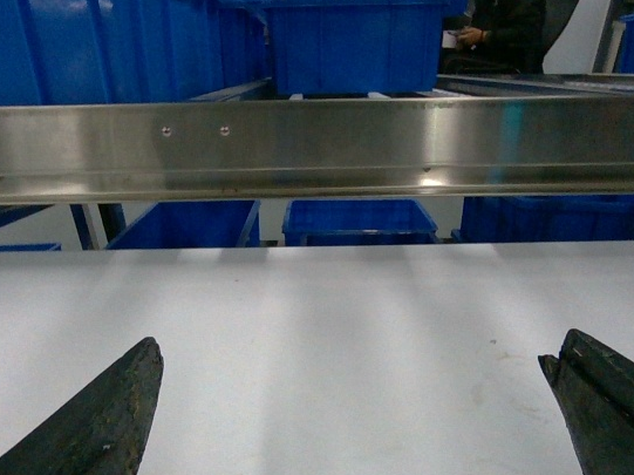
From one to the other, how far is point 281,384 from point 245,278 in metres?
0.162

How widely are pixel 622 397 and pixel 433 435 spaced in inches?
10.93

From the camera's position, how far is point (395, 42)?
900mm

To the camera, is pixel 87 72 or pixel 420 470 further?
pixel 87 72

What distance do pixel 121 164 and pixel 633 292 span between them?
1.751ft

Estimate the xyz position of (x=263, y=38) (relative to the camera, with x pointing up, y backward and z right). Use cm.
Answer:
(39.0, -93.6, -10.5)

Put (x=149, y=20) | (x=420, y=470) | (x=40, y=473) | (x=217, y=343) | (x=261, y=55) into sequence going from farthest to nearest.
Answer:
(x=261, y=55) > (x=149, y=20) > (x=217, y=343) > (x=420, y=470) > (x=40, y=473)

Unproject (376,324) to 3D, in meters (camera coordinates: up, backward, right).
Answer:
(-0.082, -0.443, 0.056)

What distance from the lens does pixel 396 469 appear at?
12.14 inches

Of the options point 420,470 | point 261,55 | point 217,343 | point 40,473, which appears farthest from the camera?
point 261,55

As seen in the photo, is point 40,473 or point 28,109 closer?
point 40,473

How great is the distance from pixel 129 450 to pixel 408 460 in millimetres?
273

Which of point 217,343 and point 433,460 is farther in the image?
point 217,343

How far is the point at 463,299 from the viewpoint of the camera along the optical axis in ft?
1.556

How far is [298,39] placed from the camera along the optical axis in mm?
892

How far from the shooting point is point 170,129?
0.462 m

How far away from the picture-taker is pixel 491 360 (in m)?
0.397

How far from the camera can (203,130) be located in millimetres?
463

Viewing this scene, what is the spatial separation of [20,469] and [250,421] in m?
0.297

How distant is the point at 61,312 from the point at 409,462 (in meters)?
0.356

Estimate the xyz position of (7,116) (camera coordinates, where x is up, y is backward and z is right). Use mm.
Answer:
(114, -451, -293)

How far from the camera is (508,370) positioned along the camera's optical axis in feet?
1.270

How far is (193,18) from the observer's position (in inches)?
26.52
